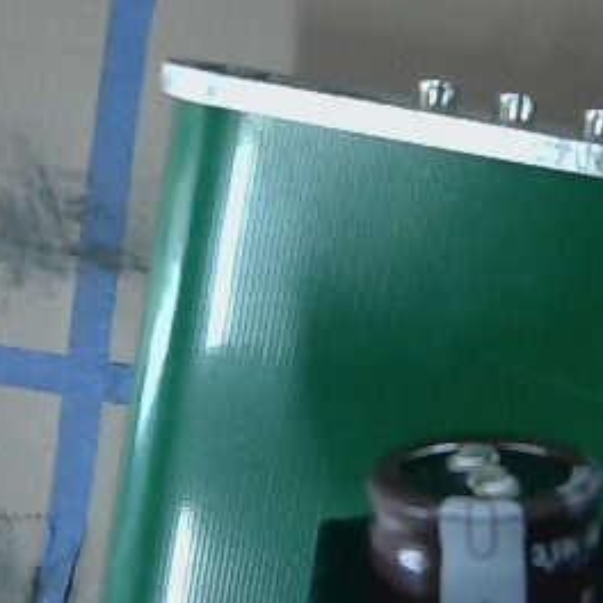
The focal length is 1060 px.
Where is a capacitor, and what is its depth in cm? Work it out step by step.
Location: (485, 526)
Edges: (373, 592), (592, 592)
Size in pixels = 592 - 373 = 219 px
Real size: about 2.8 cm
Depth = focal length * real size / size in pixels = 1060 * 2.8 / 219 = 13.6 cm
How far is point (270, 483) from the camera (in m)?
0.19
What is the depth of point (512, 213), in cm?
17.9
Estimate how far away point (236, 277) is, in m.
0.18
